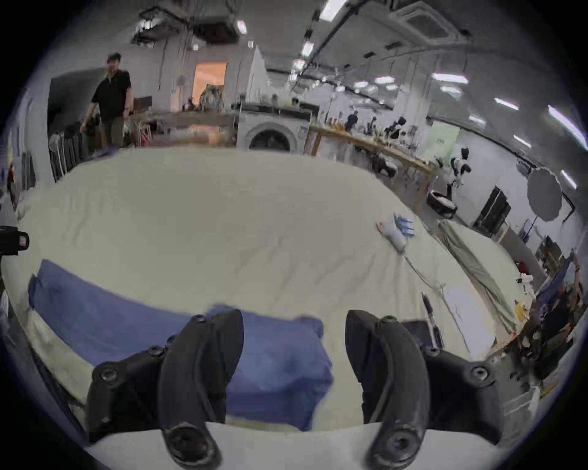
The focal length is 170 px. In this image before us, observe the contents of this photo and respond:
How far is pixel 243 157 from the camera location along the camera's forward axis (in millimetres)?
789

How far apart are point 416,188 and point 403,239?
15.343 feet

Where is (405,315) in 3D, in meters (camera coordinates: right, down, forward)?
(0.224, 0.160, 0.278)

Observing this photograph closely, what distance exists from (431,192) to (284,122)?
3.490 metres

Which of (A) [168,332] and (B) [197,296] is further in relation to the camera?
(B) [197,296]

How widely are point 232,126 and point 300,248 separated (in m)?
1.649

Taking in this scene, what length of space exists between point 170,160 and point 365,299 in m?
0.922

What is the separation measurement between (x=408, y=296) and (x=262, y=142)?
4.948ft

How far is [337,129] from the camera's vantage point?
159.3 cm

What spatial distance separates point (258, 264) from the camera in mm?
321

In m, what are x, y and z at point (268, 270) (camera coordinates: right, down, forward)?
(-0.047, 0.067, 0.316)

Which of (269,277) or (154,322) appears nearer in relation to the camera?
(154,322)

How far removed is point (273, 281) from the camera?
0.982 feet

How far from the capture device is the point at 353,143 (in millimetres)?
1415

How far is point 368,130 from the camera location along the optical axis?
5357mm

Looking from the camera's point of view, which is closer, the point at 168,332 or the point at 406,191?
the point at 168,332

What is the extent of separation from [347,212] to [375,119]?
7.022m

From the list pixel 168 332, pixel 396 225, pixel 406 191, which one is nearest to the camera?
pixel 168 332

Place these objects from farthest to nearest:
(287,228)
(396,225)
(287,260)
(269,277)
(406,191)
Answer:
1. (406,191)
2. (396,225)
3. (287,228)
4. (287,260)
5. (269,277)

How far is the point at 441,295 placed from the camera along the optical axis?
0.316 m

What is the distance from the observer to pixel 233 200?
469mm

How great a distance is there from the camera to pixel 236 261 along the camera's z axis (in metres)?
0.318

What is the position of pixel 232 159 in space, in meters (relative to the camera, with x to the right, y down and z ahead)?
(-0.291, -0.356, 0.740)
